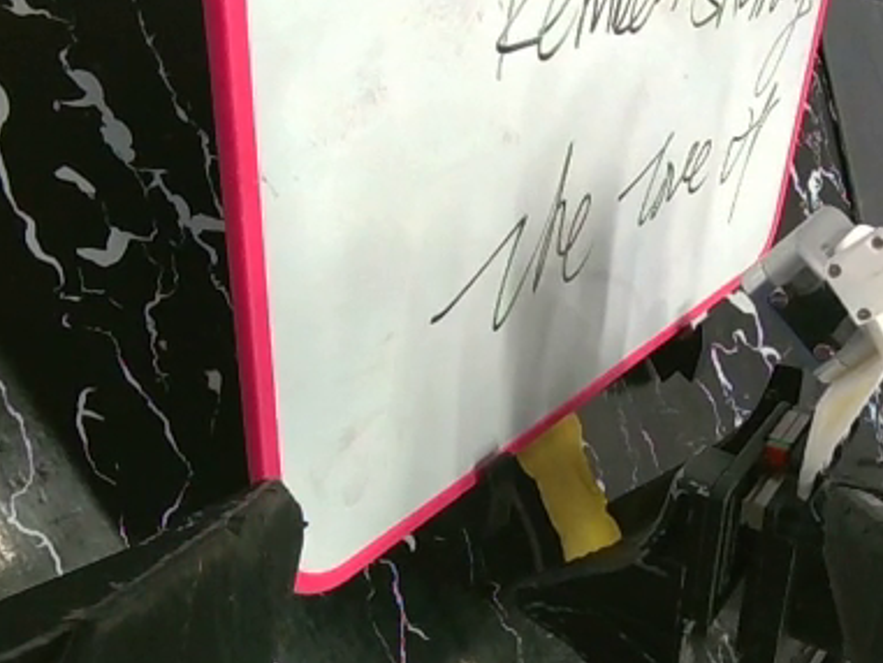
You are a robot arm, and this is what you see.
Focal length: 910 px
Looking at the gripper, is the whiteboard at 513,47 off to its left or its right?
From what I can see, left.
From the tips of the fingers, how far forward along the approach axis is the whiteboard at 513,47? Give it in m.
Roughly 0.139 m.
